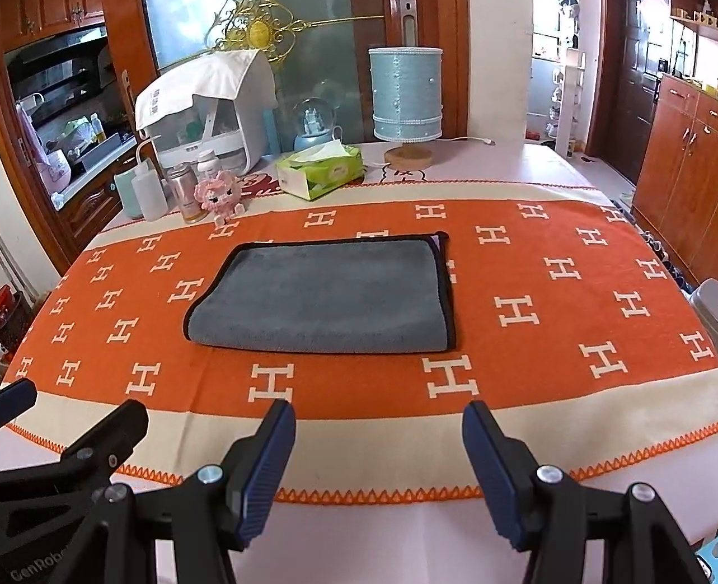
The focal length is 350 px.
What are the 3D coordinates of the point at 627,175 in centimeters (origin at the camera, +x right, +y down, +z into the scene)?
(236.7, -110.9, 224.5)

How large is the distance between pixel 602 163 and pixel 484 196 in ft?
10.17

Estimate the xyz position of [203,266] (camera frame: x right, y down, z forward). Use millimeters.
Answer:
(-241, -42, 494)

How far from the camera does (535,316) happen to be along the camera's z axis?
1.151ft

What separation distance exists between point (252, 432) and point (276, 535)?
0.328 ft

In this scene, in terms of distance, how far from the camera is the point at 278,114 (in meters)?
0.80

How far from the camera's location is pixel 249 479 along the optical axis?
0.266ft

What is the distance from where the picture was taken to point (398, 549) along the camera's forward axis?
20.4 cm

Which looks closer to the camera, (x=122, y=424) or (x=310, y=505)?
(x=122, y=424)

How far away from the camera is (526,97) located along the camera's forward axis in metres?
0.69

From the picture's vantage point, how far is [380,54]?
519 mm

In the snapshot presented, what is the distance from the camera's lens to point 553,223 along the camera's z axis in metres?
0.48

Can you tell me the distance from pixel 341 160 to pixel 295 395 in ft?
1.42

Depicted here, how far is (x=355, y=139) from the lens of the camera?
87.8 centimetres

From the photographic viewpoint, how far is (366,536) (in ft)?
0.70

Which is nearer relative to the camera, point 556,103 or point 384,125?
point 384,125

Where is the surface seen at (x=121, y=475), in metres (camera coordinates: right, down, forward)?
(-0.253, 0.184, 0.255)

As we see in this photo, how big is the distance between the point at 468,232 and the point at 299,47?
25.00 inches

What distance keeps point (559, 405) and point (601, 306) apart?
164 mm

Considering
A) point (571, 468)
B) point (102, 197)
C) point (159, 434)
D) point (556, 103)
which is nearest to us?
point (571, 468)

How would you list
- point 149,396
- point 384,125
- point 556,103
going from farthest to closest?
point 556,103, point 384,125, point 149,396

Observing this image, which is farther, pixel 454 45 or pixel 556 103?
pixel 556 103

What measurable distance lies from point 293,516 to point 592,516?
24.0cm
